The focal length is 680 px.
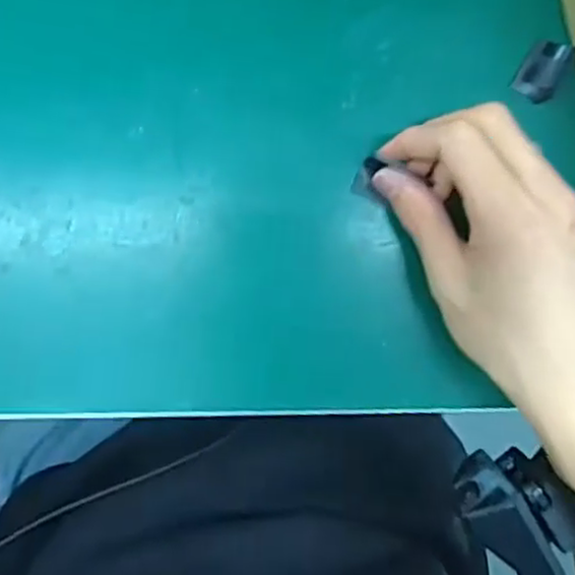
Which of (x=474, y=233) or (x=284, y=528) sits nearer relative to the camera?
(x=474, y=233)

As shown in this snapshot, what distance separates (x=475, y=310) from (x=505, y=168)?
0.204ft

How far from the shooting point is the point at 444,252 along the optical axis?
0.309m

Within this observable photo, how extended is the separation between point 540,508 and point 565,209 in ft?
0.450

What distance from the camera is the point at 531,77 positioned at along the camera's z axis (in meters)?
0.331

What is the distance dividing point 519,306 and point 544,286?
0.013 metres

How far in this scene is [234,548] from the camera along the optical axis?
0.435 m

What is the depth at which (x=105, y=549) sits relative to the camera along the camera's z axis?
0.425 m

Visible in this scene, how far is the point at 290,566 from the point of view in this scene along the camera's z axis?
0.430 meters

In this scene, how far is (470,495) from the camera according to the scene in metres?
0.336

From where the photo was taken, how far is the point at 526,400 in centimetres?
30.6

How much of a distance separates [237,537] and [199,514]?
0.025 m

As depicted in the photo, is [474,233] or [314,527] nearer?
[474,233]

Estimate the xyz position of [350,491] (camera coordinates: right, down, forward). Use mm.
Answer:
(38, 113, 435)

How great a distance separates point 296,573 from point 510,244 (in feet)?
0.803

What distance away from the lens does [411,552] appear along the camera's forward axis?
41.8 cm

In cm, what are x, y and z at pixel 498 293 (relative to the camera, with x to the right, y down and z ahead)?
(8.7, 0.0, 28.7)

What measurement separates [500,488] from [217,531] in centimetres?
18.0

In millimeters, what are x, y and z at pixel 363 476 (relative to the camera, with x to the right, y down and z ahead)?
(45, 106, 435)

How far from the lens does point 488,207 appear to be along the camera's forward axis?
0.280m
